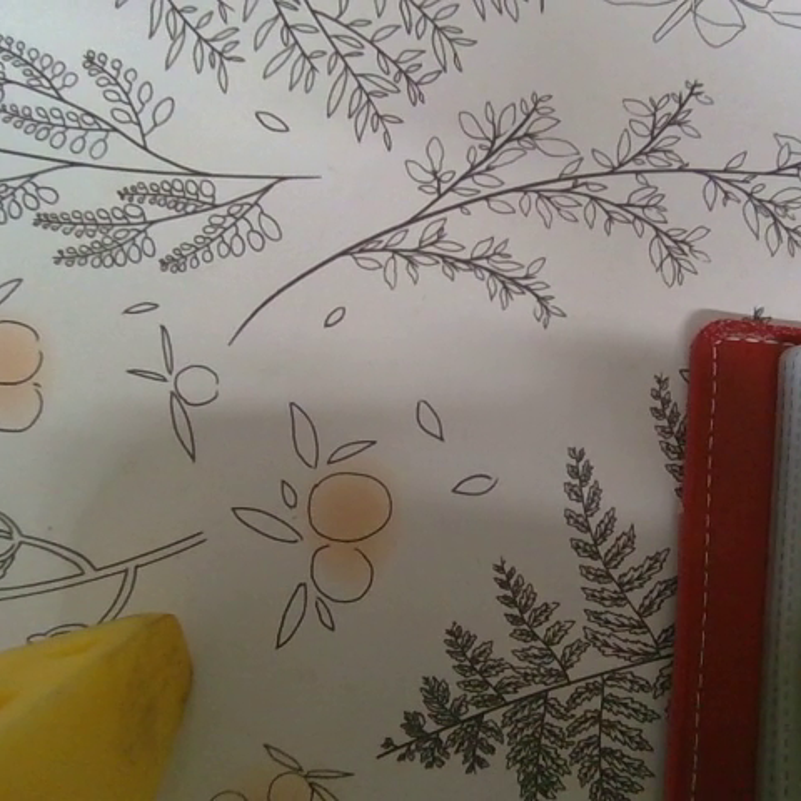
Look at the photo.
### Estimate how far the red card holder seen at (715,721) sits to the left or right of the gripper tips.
Best guess: 3.1 centimetres to the right.

